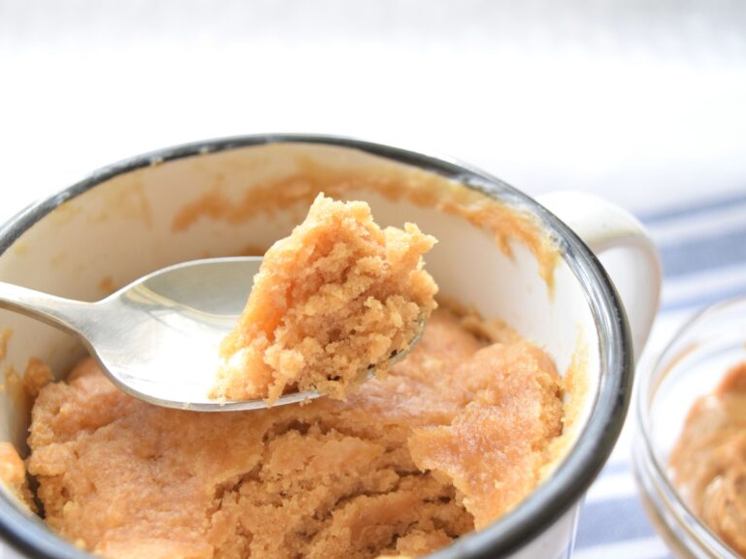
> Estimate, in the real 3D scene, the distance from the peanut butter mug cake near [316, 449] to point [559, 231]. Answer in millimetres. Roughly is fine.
46 mm
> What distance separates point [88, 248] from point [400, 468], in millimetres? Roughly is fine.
58 mm
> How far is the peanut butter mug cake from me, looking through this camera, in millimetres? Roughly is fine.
210 mm
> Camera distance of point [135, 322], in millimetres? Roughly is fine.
215 mm
